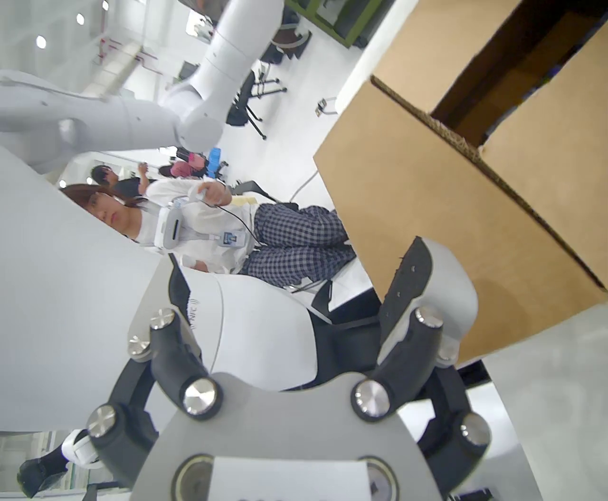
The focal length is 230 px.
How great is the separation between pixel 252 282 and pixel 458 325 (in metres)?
0.32

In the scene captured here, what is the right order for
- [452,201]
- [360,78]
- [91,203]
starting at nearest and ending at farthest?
[452,201], [360,78], [91,203]

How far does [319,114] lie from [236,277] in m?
1.84

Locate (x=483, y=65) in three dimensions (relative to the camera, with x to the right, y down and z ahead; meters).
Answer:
(0.249, -0.230, 0.262)

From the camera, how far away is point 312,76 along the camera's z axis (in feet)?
6.59

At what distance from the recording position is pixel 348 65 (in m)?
1.58

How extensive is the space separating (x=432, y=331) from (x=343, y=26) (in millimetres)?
1869

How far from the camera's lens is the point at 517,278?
125mm

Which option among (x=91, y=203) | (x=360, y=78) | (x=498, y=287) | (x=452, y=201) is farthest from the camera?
(x=91, y=203)

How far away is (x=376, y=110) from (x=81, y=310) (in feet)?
1.17

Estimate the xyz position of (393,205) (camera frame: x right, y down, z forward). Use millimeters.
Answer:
(91, -34, 204)

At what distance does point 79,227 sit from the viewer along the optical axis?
0.23 metres

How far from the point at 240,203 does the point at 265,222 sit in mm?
190

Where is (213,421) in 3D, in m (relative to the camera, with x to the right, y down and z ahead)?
(-0.019, 0.043, 0.053)

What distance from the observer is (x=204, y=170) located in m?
3.93

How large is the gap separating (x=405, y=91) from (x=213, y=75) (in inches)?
13.98

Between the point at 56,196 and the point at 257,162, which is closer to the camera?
the point at 56,196

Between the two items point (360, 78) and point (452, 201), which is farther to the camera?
point (360, 78)

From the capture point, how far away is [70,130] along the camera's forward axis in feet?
1.04

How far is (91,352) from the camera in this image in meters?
0.20

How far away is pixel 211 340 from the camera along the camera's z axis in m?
0.27

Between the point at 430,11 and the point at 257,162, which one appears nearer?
the point at 430,11

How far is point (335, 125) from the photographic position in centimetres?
29.6
